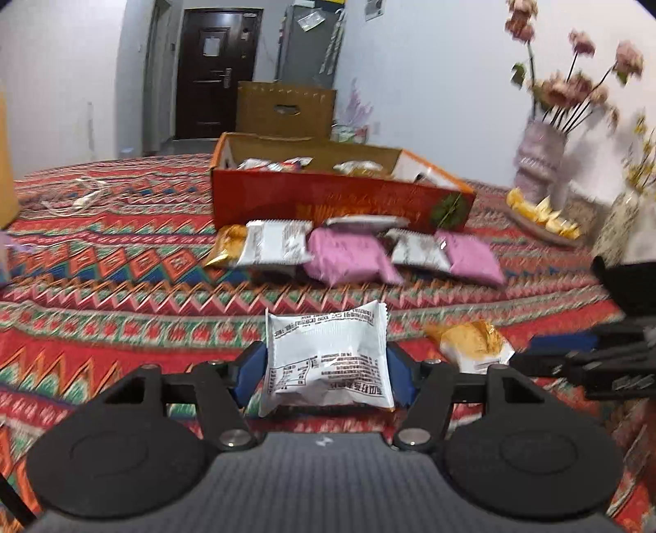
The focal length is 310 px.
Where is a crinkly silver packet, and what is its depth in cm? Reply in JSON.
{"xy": [325, 356], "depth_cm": 14.1}
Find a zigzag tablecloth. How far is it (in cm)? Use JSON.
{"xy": [102, 287], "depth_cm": 20.8}
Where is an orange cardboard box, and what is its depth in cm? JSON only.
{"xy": [340, 197], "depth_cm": 32.0}
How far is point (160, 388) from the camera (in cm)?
7.8
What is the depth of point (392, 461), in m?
0.05
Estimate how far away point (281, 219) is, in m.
0.32
